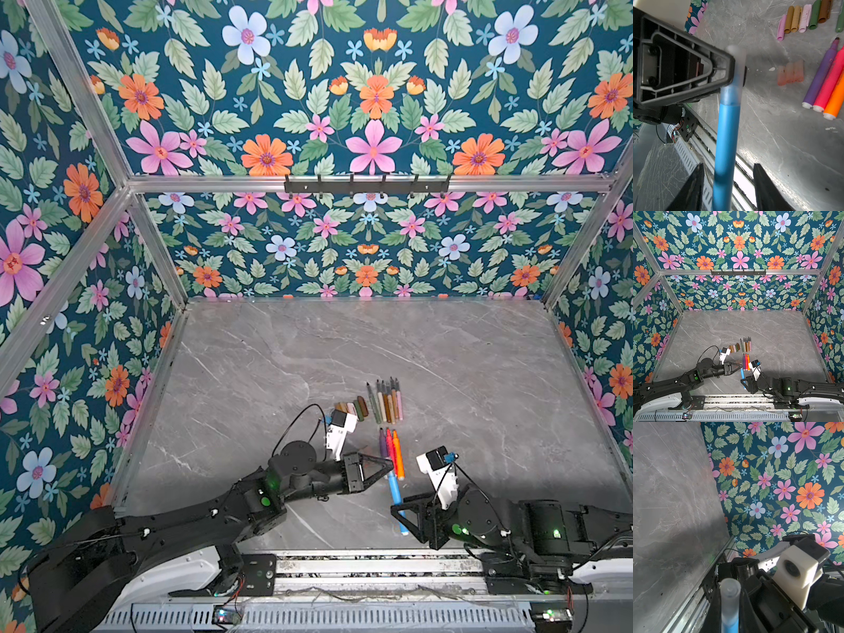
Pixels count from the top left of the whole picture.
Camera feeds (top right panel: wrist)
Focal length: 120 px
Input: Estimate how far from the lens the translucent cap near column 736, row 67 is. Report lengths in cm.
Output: 8 centimetres
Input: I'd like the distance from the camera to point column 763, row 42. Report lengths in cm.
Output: 31 centimetres
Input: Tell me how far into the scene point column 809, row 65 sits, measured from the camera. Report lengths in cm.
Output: 23 centimetres
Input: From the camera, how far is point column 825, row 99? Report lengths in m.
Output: 0.20 metres
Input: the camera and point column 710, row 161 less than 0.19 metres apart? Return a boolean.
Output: false
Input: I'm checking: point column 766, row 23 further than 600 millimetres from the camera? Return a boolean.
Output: false
